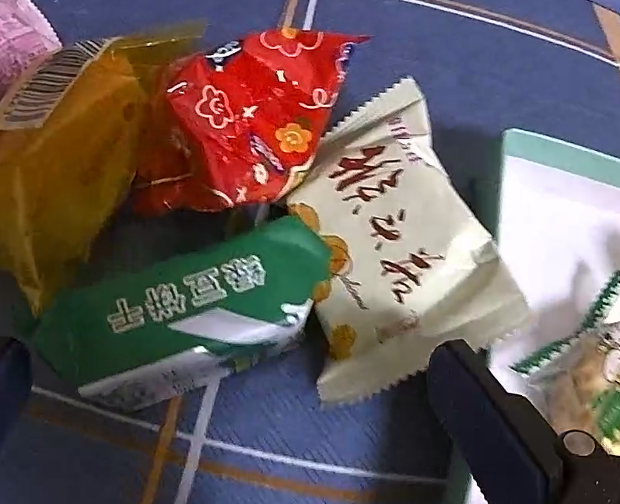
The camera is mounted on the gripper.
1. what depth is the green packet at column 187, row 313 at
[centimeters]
10.5
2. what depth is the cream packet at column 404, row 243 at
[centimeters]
13.2
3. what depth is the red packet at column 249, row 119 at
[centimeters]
12.6
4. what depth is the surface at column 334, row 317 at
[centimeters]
13.3
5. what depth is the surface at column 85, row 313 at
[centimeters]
10.0
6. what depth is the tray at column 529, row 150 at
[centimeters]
15.7
